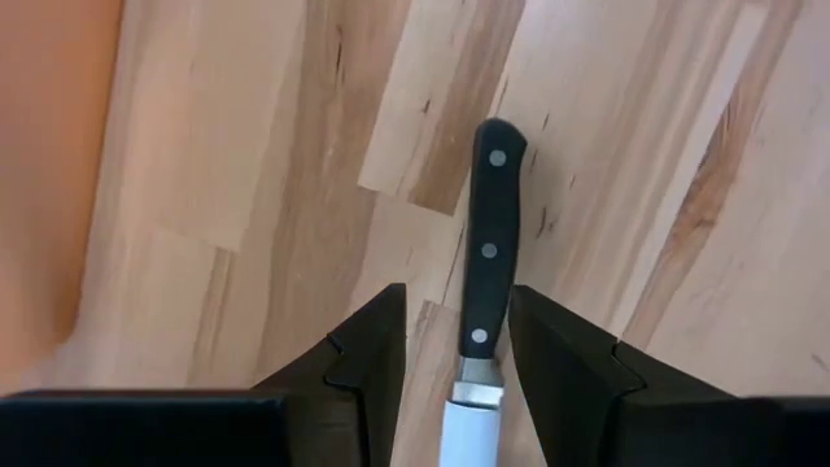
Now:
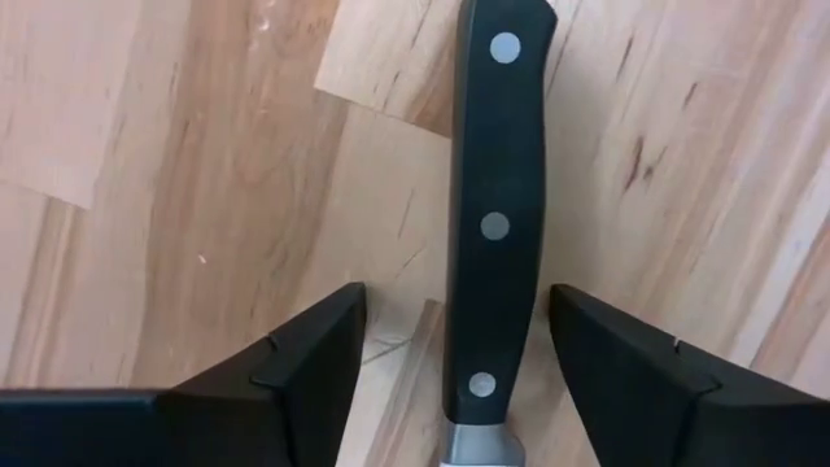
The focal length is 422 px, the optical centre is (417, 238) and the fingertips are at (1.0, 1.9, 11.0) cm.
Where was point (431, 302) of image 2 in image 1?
[426, 302]
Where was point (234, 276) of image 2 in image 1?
[315, 289]
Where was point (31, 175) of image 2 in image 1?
[210, 237]
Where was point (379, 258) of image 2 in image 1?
[396, 278]
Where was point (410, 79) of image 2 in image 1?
[410, 179]
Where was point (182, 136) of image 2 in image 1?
[287, 213]
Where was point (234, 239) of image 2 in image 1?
[315, 270]
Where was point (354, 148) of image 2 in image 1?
[380, 217]
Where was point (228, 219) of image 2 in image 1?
[312, 258]
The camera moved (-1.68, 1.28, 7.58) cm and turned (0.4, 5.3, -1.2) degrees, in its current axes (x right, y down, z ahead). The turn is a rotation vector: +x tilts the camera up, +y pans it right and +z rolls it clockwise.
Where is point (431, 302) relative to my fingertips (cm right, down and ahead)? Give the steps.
Match in image 1: (426, 302)
Lens distortion: small
With the camera's turn undone = (426, 302) rotated by (-0.4, -5.3, 1.2) degrees = (386, 305)
Shift in x = 386 - 431 = -45 px
Pixels from centre = 386 - 417 = -31 px
Depth = (focal length × move right - pixels from centre × move ahead) / shift = (422 × (-1.68) - (-31) × 7.58) / (-45) = (-708.96 - (-234.98)) / (-45) = -473.98 / (-45) = 10.5 cm
Right of the camera = (x - centre x) × depth / focal length = (431 - 417) × 10.5 / 422 = 0.3 cm
Down from the camera = (y - centre y) × depth / focal length = (302 - 238) × 10.5 / 422 = 1.6 cm
Offset = (right, down, depth) - fingertips = (0.3, 1.6, 10.5) - (1.0, 1.9, 11.0) = (-0.7, -0.3, -0.5) cm
Between the fingers? yes
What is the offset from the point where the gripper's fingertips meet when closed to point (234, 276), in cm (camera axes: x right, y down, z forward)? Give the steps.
Match in image 1: (315, 289)
Lens distortion: small
With the camera's turn undone = (315, 289) rotated by (-0.4, -5.3, 1.2) degrees = (271, 291)
Shift in x = 271 - 234 = 37 px
Pixels from centre = 271 - 417 = -146 px
Depth = (focal length × move right - pixels from centre × move ahead) / shift = (422 × (-1.68) - (-146) × 7.58) / 37 = (-708.96 - (-1106.68)) / 37 = 397.72 / 37 = 10.7 cm
Right of the camera = (x - centre x) × depth / focal length = (234 - 417) × 10.7 / 422 = -4.6 cm
Down from the camera = (y - centre y) × depth / focal length = (276 - 238) × 10.7 / 422 = 1.0 cm
Offset = (right, down, depth) - fingertips = (-4.6, 1.0, 10.7) - (1.0, 1.9, 11.0) = (-5.6, -0.9, -0.3) cm
Between the fingers? no
